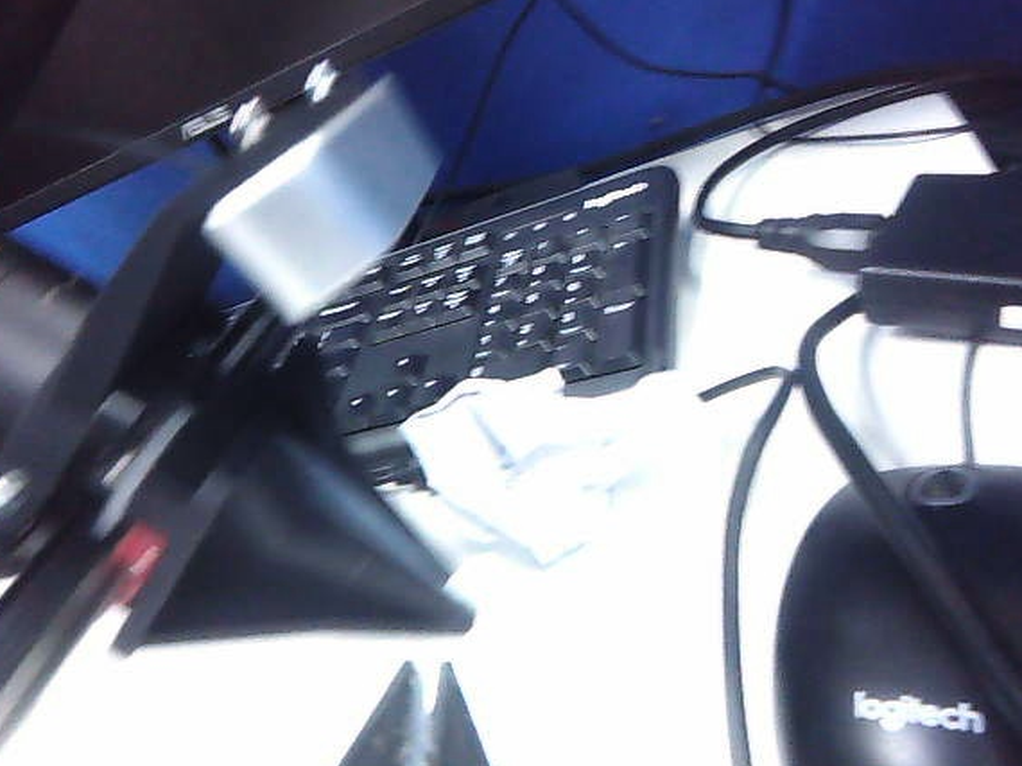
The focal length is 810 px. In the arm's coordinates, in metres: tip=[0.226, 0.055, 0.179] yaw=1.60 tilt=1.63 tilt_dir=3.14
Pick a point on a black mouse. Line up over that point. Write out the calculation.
Black mouse: pixel (922, 646)
Going straight down, the gripper lands: below the picture
Offset right in the picture ≈ 0.059 m
Offset up in the picture ≈ 0.041 m
Picture right, in the arm's axes = (cos(yaw), sin(yaw)) = (cos(1.60), sin(1.60)) = (-0.029, 1.000)
Picture up, in the arm's axes = (-sin(yaw), cos(yaw)) = (-1.000, -0.029)
Move = offset right × picture right + offset up × picture up = 0.059 × (-0.029, 1.000) + 0.041 × (-1.000, -0.029) = (-0.043, 0.058) m
Target = tip + move = (0.226, 0.055) + (-0.043, 0.058) = (0.183, 0.113) m
Distance to move = √((-0.043)² + 0.058²) = 0.072 m
Lined up before moving (within 0.02 m)? 0.072 ≥ 0.02, so no
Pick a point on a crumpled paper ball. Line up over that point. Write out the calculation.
Crumpled paper ball: pixel (528, 451)
Going straight down, the gripper lands: below the picture
Offset right in the picture ≈ -0.012 m
Offset up in the picture ≈ 0.129 m
Picture right, in the arm's axes = (cos(yaw), sin(yaw)) = (cos(1.60), sin(1.60)) = (-0.029, 1.000)
Picture up, in the arm's axes = (-sin(yaw), cos(yaw)) = (-1.000, -0.029)
Move = offset right × picture right + offset up × picture up = -0.012 × (-0.029, 1.000) + 0.129 × (-1.000, -0.029) = (-0.129, -0.016) m
Target = tip + move = (0.226, 0.055) + (-0.129, -0.016) = (0.097, 0.039) m
Distance to move = √((-0.129)² + (-0.016)²) = 0.130 m
Lined up before moving (within 0.02 m)? 0.130 ≥ 0.02, so no
